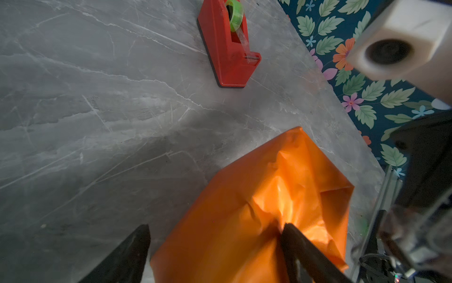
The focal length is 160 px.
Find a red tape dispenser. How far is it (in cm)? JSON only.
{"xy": [222, 20], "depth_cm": 23.6}
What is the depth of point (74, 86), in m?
0.18
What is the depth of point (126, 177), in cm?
17.3
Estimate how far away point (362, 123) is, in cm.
57.5
